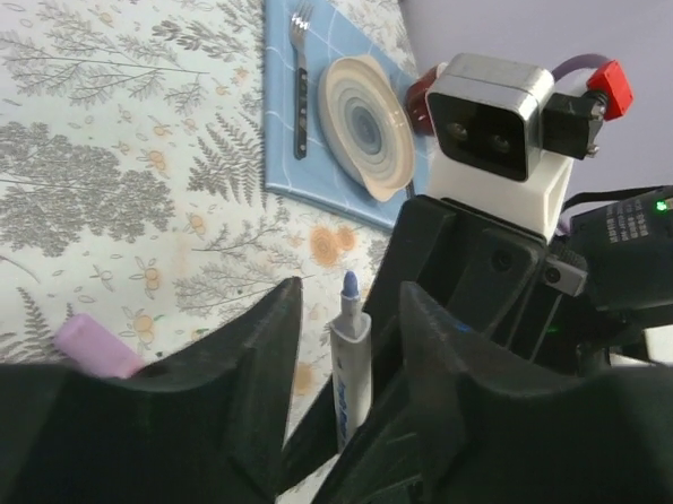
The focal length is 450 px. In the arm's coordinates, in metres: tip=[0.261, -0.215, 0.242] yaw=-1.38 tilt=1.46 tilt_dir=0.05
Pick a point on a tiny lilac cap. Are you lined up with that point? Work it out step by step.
Tiny lilac cap: at (98, 352)
Where the gripper would land, going straight down: (345, 291)
Offset right in the image ~ 0.002 m
Offset up in the image ~ 0.012 m (as if seen from straight overhead; perspective puts the point's pixel below the landing spot)
Image right, in the arm's axes = (cos(yaw), sin(yaw)) = (cos(-1.38), sin(-1.38)) = (0.190, -0.982)
Image up, in the arm's axes = (-sin(yaw), cos(yaw)) = (0.982, 0.190)
Move = offset right * image right + offset up * image up = 0.002 * (0.190, -0.982) + 0.012 * (0.982, 0.190) = (0.012, 0.000) m
New position = tip + move = (0.261, -0.215) + (0.012, 0.000) = (0.273, -0.215) m
Distance to move = sqrt(0.012**2 + 0.000**2) = 0.012 m
Lined up (within 0.02 m)? 0.012 < 0.02, so yes
